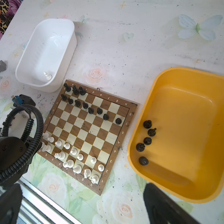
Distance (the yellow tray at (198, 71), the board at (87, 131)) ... 28 centimeters.
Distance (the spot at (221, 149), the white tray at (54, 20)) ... 57 centimeters.
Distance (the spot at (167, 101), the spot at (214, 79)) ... 9 centimeters.
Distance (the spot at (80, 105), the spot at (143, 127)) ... 18 centimeters.
